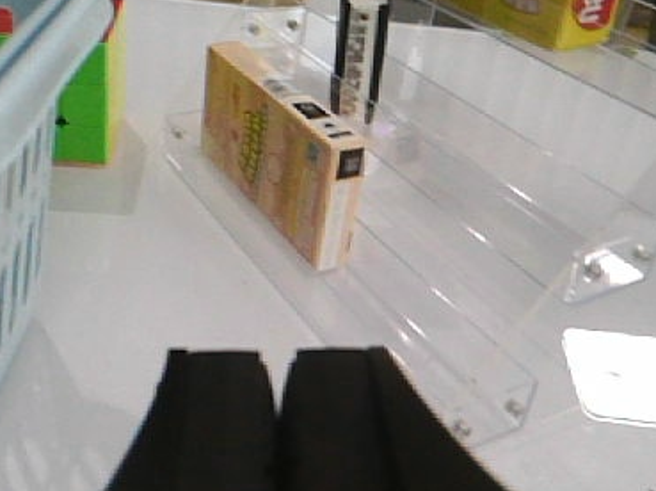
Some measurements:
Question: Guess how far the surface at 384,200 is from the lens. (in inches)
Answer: 23.2 in.

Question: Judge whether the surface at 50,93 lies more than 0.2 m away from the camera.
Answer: Yes.

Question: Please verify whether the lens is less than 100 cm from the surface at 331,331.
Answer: Yes.

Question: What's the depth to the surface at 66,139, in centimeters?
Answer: 56.1 cm.

